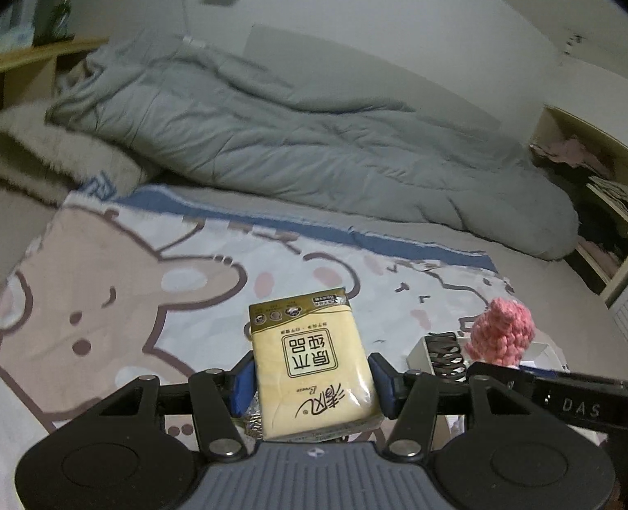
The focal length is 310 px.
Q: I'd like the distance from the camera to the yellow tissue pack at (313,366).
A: I'd estimate 12.0 centimetres.
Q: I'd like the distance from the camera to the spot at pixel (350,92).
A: I'd estimate 96.8 centimetres.
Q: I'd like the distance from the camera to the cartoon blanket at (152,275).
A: I'd estimate 38.8 centimetres.
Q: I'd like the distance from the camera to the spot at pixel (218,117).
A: I'd estimate 62.7 centimetres.
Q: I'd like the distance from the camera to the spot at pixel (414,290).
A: I'd estimate 53.0 centimetres.
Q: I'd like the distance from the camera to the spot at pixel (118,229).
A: I'd estimate 41.2 centimetres.
